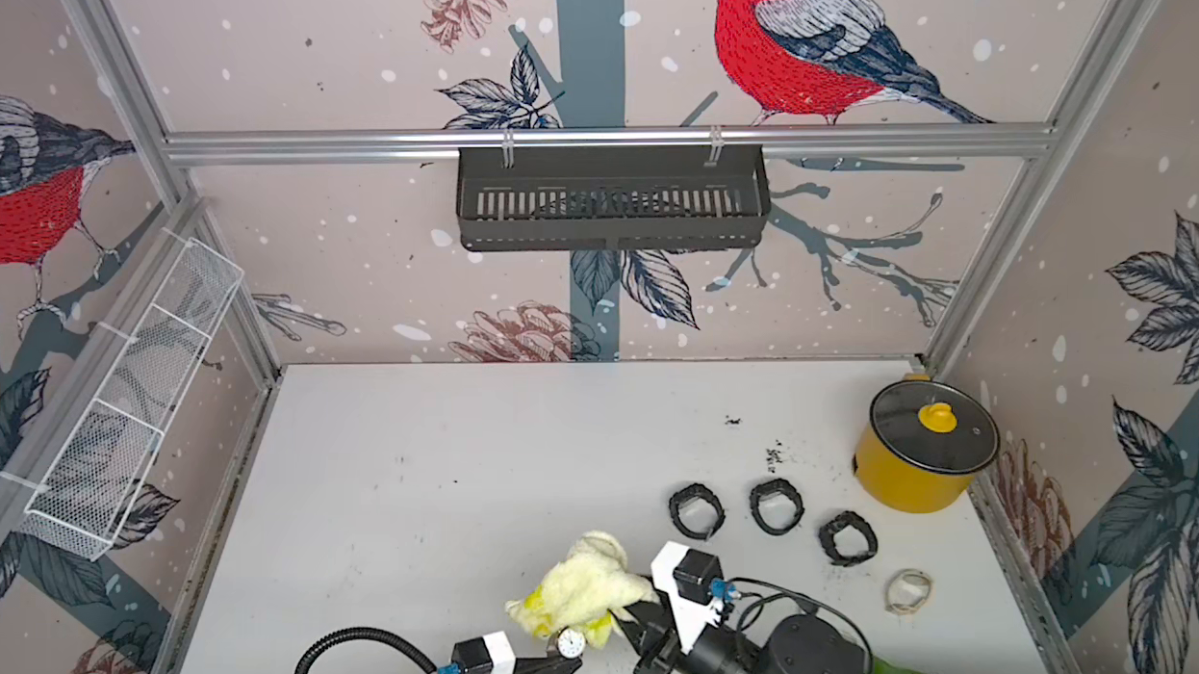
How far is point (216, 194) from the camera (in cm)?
102.0
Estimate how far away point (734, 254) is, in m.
1.120
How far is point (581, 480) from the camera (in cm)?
107.4
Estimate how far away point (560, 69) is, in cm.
90.6
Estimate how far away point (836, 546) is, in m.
0.974
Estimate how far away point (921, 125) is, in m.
0.947
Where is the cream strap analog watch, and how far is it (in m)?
(905, 589), 0.959 m
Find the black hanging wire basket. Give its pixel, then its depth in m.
(593, 196), 1.079 m
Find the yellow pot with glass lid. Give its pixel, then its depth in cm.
(924, 439), 97.5 cm
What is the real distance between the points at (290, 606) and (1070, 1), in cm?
124.5
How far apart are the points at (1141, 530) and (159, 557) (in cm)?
123.4
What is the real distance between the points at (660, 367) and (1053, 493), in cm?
61.4
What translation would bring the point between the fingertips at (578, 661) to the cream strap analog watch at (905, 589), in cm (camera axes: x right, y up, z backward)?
45.4, 0.6, -27.4
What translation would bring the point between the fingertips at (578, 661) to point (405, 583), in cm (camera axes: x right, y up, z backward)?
-23.5, 1.1, -28.7
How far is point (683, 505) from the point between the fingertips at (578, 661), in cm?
38.9
